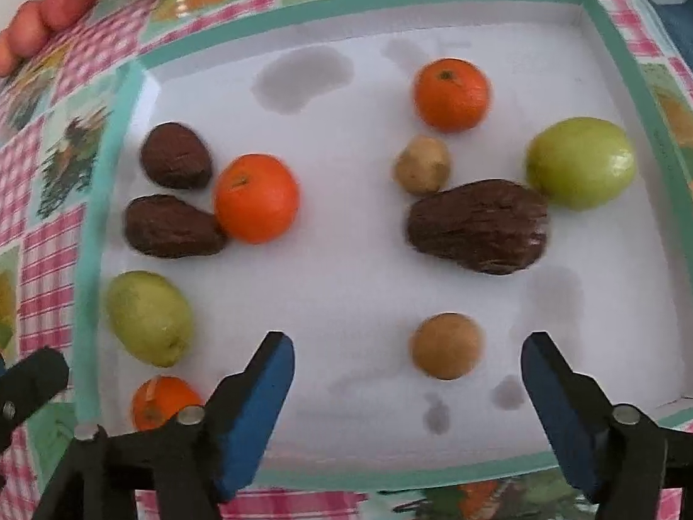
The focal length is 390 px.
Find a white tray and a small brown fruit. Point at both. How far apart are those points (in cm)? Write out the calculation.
White tray: pixel (614, 292), depth ≈ 15.5 cm
Small brown fruit: pixel (446, 345), depth ≈ 13.6 cm
Difference across the image ≈ 8.0 cm
Depth difference = 15.5 − 13.6 = 1.9 cm
Straight-line distance = √(difference across the image² + depth difference²) = √(8.0² + 1.9²) = 8.2 cm
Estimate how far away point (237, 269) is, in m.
0.170
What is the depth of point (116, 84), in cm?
22.6
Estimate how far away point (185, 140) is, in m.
0.169
